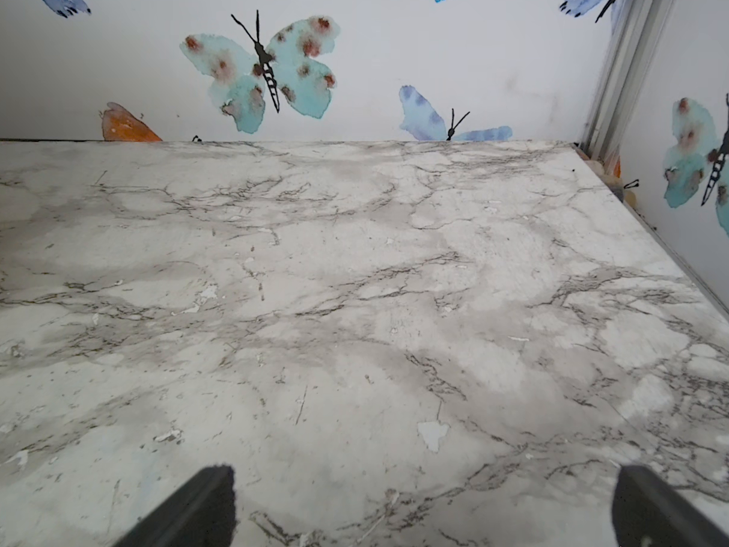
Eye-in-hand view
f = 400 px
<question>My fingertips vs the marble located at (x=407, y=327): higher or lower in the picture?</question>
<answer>lower</answer>
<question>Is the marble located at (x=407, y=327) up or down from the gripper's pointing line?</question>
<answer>down</answer>
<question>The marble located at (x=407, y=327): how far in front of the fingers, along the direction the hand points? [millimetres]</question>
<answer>144 millimetres</answer>
